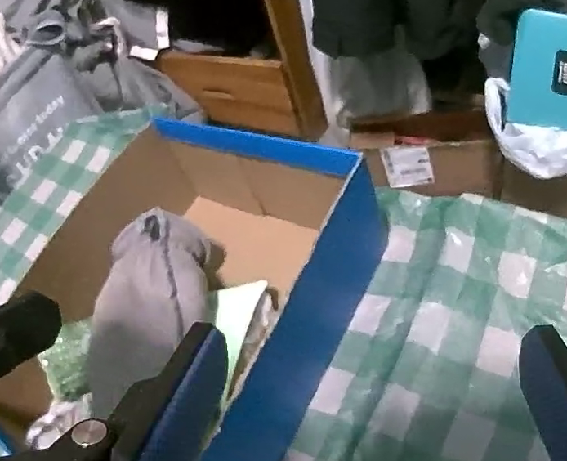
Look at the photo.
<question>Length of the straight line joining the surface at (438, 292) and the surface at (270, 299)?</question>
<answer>132 mm</answer>
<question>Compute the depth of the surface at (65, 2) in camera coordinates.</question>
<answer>891 mm</answer>
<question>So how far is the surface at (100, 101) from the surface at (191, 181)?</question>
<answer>569 mm</answer>
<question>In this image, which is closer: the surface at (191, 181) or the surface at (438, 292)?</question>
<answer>the surface at (438, 292)</answer>
